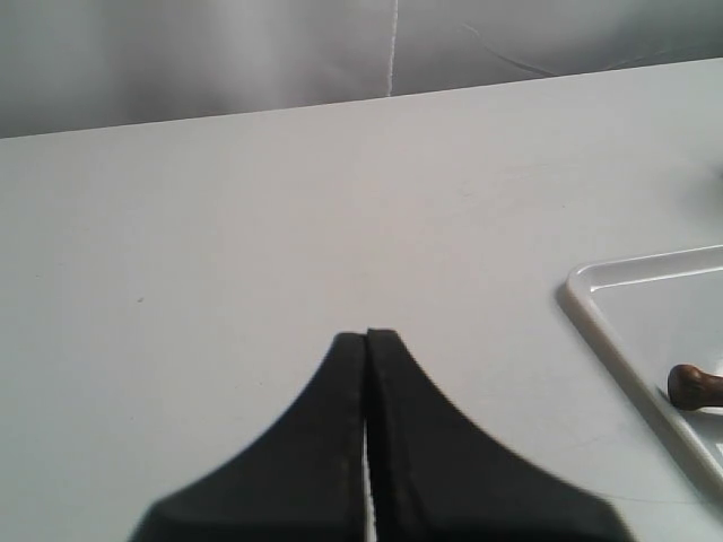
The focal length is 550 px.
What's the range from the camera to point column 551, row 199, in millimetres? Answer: Approximately 477 mm.
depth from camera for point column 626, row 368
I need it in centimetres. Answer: Approximately 34.0 cm.
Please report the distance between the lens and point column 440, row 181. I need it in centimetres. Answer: Approximately 50.4 cm.
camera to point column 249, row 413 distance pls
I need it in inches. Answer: Approximately 13.6 in.
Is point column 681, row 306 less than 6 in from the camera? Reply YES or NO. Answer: NO.
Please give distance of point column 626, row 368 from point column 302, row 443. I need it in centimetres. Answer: Approximately 31.9 cm.
